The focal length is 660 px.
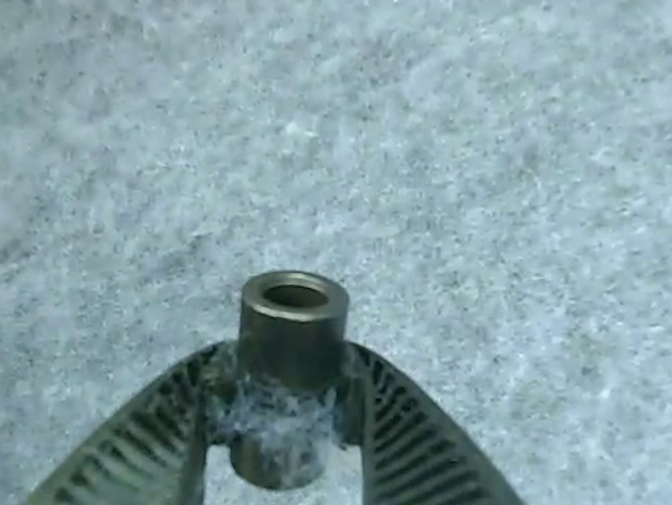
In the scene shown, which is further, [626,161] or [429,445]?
[626,161]

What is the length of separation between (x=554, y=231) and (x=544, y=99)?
3.5cm

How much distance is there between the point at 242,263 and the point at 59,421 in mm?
72

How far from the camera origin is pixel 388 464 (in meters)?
0.095

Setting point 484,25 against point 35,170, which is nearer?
point 484,25

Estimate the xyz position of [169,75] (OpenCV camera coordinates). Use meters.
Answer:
(-0.050, -0.053, 0.195)

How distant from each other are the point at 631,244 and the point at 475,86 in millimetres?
58

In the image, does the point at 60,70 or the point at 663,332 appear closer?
the point at 663,332

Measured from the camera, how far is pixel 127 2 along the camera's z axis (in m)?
0.199

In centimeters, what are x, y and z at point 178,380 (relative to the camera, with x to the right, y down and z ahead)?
(-2.6, 2.1, 10.9)

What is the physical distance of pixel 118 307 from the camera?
19.3cm

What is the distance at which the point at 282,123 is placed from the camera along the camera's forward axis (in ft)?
0.617

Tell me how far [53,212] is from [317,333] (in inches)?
5.03

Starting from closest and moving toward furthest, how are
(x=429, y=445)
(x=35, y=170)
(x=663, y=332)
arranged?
(x=429, y=445) → (x=663, y=332) → (x=35, y=170)

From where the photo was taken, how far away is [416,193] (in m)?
0.180

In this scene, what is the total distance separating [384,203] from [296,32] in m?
0.057

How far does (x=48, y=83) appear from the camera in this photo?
0.662ft

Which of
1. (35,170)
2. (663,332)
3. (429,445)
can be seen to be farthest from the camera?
(35,170)

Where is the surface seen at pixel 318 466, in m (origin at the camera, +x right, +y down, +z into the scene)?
(-0.003, 0.035, 0.110)

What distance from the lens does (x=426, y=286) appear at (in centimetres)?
17.8

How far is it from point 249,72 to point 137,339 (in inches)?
3.33

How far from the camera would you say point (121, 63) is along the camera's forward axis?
7.80 inches

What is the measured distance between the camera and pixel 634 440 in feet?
0.547
